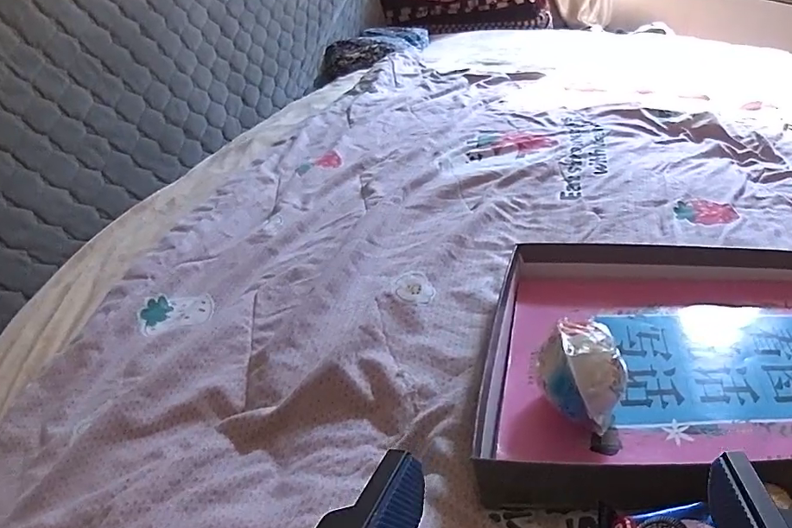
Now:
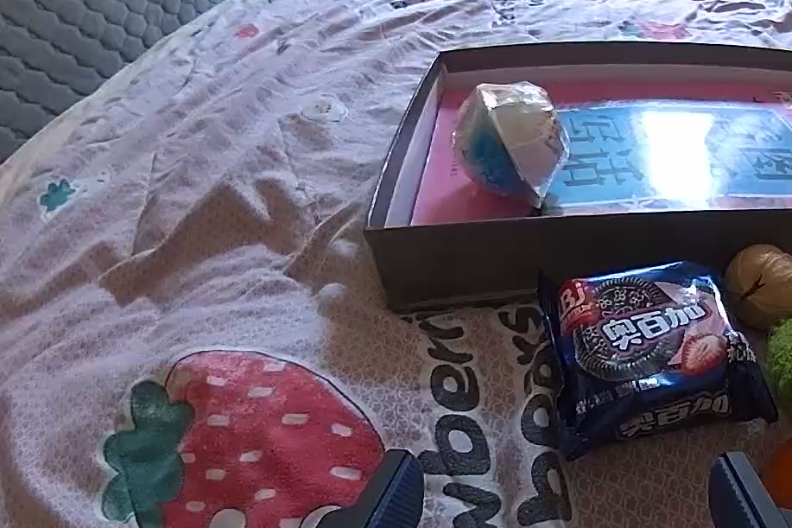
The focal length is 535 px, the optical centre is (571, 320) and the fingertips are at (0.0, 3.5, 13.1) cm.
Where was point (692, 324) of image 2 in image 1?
out of view
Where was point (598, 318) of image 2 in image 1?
out of view
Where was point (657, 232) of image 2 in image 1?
[688, 477]
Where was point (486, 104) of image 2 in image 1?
[565, 350]
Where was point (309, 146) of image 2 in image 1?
[403, 327]
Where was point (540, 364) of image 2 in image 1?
out of view
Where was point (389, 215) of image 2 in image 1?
[485, 434]
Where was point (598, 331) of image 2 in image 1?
out of view
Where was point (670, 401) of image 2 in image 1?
out of view
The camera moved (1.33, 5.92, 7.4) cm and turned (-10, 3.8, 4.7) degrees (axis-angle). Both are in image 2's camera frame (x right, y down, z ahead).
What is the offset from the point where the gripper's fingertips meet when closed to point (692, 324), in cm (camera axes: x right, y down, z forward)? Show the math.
Same point in image 1: out of view, so can't triangulate
Depth by eye ≈ 16.1 cm
Right of the camera = (x - centre x) · depth / focal length = (692 - 571) · 16.1 / 535 = 3.6 cm
Down from the camera = (y - centre y) · depth / focal length = (324 - 320) · 16.1 / 535 = 0.1 cm
From the fingertips = (right, down, depth) - fingertips = (3.6, 0.1, 16.1) - (0.0, 3.5, 13.1) = (3.6, -3.4, 3.0) cm
Would the fingertips close on that exact spot? no
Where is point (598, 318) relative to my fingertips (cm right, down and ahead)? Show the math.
Same point in image 1: out of view, so can't triangulate
Depth by eye ≈ 16.0 cm
Right of the camera = (x - centre x) · depth / focal length = (598 - 571) · 16.0 / 535 = 0.8 cm
Down from the camera = (y - centre y) · depth / focal length = (318 - 320) · 16.0 / 535 = -0.1 cm
From the fingertips = (right, down, depth) - fingertips = (0.8, -0.1, 16.0) - (0.0, 3.5, 13.1) = (0.8, -3.6, 2.9) cm
Would the fingertips close on that exact spot? no
